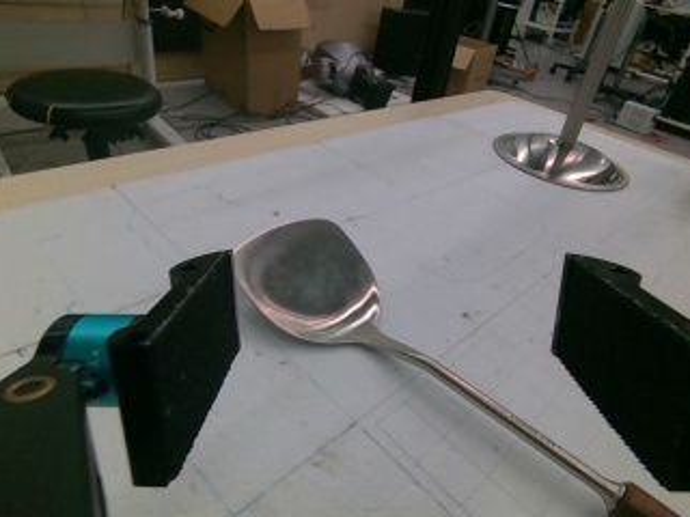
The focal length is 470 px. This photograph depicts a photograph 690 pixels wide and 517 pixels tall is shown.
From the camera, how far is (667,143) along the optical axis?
114.02 inches

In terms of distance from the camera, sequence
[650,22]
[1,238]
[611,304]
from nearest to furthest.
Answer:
[611,304]
[1,238]
[650,22]

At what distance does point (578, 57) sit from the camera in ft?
13.228

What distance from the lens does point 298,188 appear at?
0.386 meters

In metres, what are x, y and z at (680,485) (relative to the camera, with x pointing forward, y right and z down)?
(0.071, 0.052, 0.035)

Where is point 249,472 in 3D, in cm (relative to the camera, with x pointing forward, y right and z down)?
(18.6, -3.8, 8.6)

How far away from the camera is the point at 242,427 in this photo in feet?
0.664

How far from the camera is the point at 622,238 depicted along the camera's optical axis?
0.393 metres

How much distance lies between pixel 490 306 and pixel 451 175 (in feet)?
0.631

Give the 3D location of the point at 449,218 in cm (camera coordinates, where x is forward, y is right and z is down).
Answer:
(38.0, 8.5, -3.2)

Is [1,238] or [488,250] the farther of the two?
[488,250]

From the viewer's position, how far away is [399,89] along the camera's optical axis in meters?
2.835

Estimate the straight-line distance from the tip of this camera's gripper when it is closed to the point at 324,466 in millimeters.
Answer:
113

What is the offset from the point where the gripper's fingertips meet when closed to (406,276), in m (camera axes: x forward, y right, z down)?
(0.195, 0.029, 0.005)

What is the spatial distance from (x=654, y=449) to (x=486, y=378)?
174 mm

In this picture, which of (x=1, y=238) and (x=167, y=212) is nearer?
(x=1, y=238)

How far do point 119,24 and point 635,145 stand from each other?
70.12 inches

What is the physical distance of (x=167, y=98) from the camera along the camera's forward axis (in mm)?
2329

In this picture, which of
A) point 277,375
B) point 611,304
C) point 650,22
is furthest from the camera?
point 650,22

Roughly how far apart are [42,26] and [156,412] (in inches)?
77.94

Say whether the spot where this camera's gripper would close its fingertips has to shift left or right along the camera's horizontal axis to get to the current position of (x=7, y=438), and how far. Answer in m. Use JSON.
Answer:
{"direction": "left", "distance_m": 0.049}

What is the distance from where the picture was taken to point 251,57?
82.50 inches

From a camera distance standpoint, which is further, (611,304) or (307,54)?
(307,54)

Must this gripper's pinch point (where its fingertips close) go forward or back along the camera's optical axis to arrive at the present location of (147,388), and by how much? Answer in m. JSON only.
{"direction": "back", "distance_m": 0.044}

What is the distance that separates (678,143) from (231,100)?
2.748 meters

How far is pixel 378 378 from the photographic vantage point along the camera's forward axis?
235mm

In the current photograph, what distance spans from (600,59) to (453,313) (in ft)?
1.136
